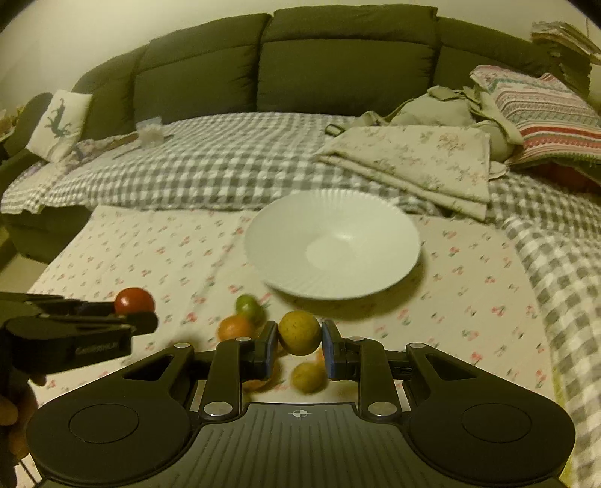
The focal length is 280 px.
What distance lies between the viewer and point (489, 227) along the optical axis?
349mm

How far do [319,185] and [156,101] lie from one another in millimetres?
919

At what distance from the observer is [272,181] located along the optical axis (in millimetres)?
447

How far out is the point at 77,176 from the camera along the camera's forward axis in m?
0.596

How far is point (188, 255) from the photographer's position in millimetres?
383

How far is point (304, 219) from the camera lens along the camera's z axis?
15.56 inches

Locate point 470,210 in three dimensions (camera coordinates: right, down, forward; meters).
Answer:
(0.256, -0.075, 0.367)

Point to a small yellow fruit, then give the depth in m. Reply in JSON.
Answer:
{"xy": [299, 332], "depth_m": 0.129}

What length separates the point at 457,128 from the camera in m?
0.449

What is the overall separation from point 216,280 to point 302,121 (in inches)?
22.91

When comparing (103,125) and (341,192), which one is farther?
(103,125)

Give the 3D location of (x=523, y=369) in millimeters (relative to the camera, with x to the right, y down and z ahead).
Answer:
(219, 109, 196)

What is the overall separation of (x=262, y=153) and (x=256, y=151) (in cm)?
1.5

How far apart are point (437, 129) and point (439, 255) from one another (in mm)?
306

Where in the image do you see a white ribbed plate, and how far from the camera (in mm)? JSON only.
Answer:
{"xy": [332, 244], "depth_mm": 376}

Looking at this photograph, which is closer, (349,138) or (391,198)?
(391,198)

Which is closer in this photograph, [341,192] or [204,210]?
[341,192]

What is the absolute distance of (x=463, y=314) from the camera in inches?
10.50

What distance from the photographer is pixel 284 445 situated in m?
0.046
